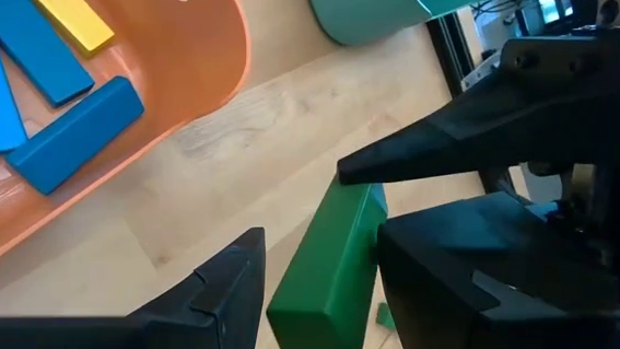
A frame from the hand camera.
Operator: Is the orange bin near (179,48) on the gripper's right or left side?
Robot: left
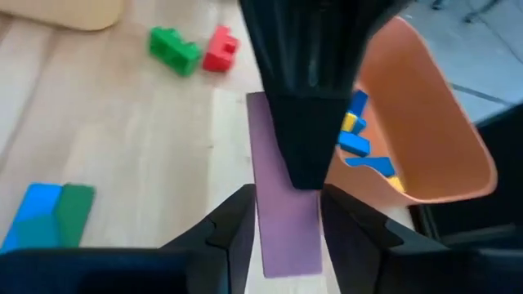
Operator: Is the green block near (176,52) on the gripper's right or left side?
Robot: left
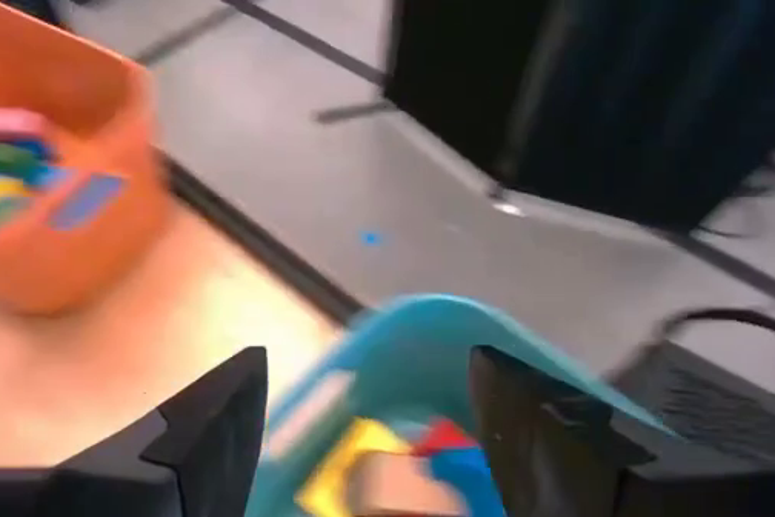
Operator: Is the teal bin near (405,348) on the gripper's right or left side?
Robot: right
